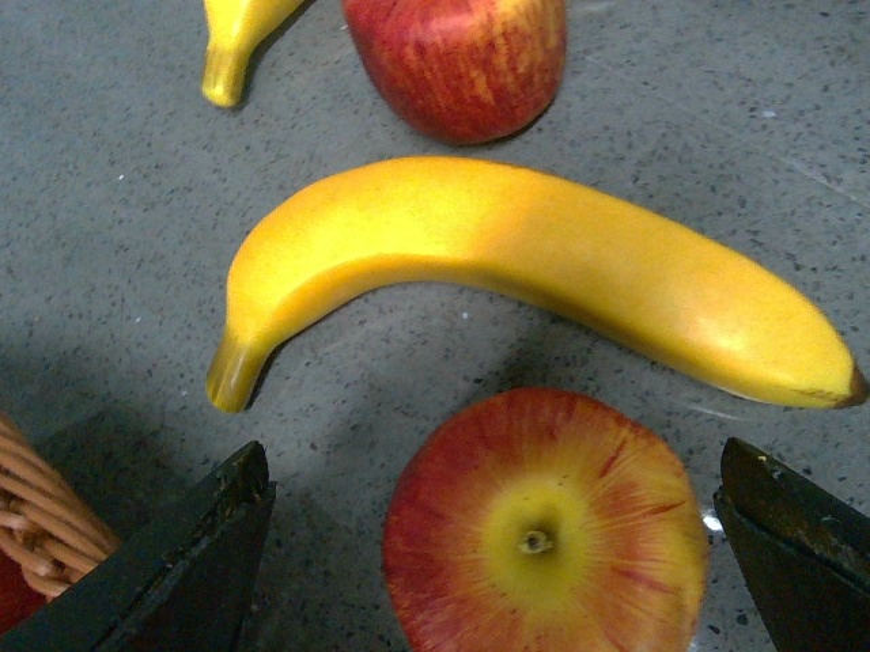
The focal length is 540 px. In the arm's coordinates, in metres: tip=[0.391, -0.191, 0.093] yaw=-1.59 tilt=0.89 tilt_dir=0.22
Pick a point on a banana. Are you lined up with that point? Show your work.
Banana: pixel (544, 265)
Spot straight below the gripper: (490, 453)
Gap right in the picture ≈ 0.012 m
Gap up in the picture ≈ 0.054 m
Picture right, in the arm's axes = (cos(yaw), sin(yaw)) = (cos(-1.59), sin(-1.59)) = (-0.019, -1.000)
Picture up, in the arm's axes = (-sin(yaw), cos(yaw)) = (1.000, -0.019)
Move = gap right * picture right + gap up * picture up = 0.012 * (-0.019, -1.000) + 0.054 * (1.000, -0.019) = (0.054, -0.013) m
Target = tip + move = (0.391, -0.191) + (0.054, -0.013) = (0.445, -0.204) m
Distance to move = sqrt(0.054^2 + (-0.013)^2) = 0.056 m
Lined up (within 0.02 m)? 0.056 >= 0.02, so no
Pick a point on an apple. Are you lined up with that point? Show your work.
Apple: pixel (544, 537)
Spot straight below the gripper: (490, 453)
Gap right in the picture ≈ 0.010 m
Gap up in the picture ≈ -0.016 m
Picture right, in the arm's axes = (cos(yaw), sin(yaw)) = (cos(-1.59), sin(-1.59)) = (-0.019, -1.000)
Picture up, in the arm's axes = (-sin(yaw), cos(yaw)) = (1.000, -0.019)
Move = gap right * picture right + gap up * picture up = 0.010 * (-0.019, -1.000) + (-0.016) * (1.000, -0.019) = (-0.016, -0.010) m
Target = tip + move = (0.391, -0.191) + (-0.016, -0.010) = (0.375, -0.201) m
Distance to move = sqrt((-0.016)^2 + (-0.010)^2) = 0.019 m
Lined up (within 0.02 m)? 0.019 < 0.02, so yes
